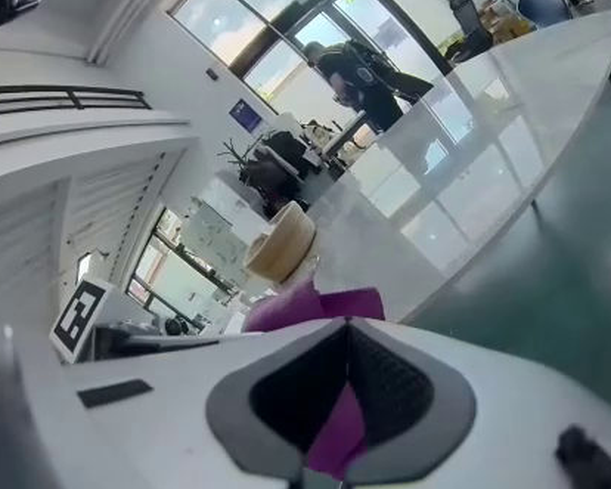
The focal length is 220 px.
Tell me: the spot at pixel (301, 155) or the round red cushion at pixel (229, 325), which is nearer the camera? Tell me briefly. I can't see the round red cushion here.
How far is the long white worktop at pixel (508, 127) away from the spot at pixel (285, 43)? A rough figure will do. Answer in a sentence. The estimated distance from the spot at pixel (285, 43) to the long white worktop at pixel (508, 127) is 13 feet.
